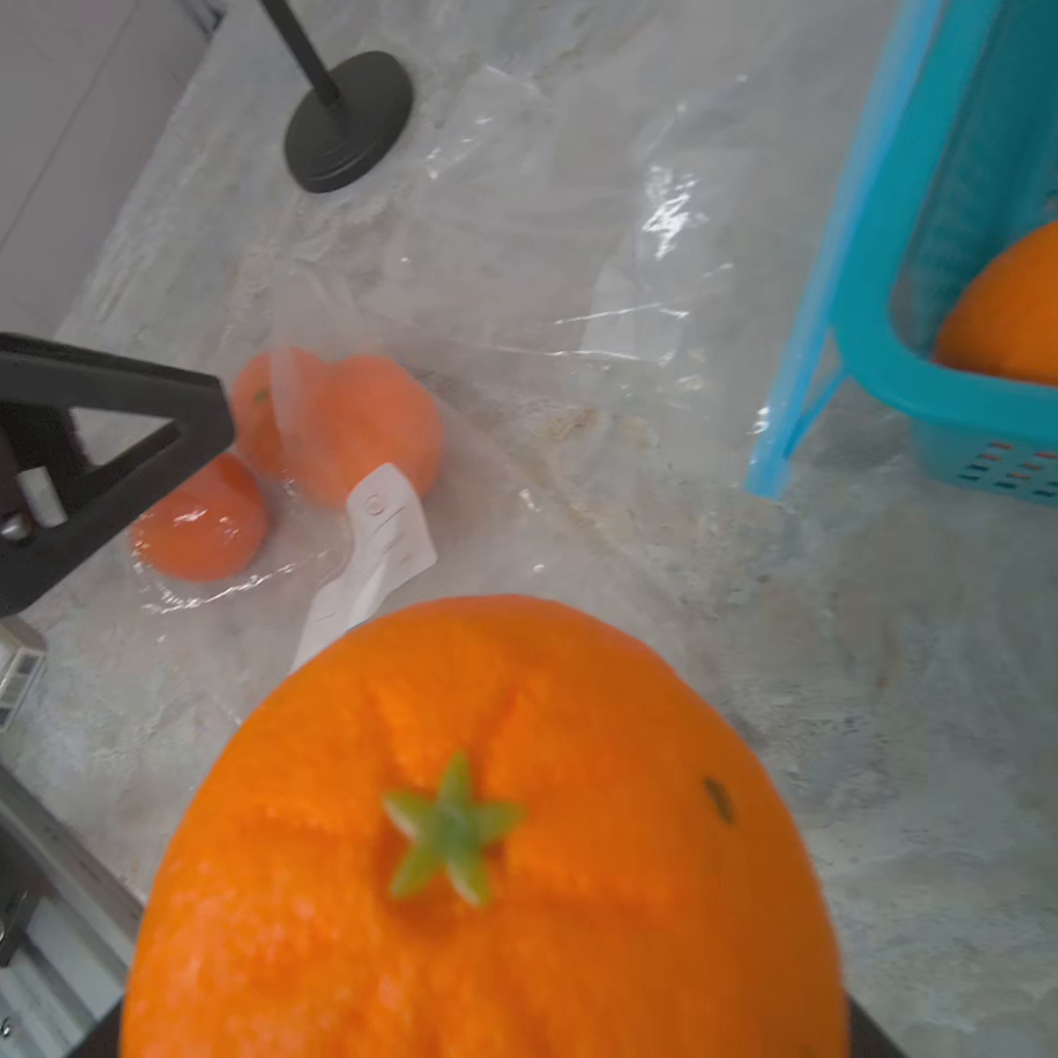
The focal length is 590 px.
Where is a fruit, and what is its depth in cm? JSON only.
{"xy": [649, 938], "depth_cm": 5.6}
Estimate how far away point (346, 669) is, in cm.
7.5
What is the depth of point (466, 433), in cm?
34.5
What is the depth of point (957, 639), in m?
0.223
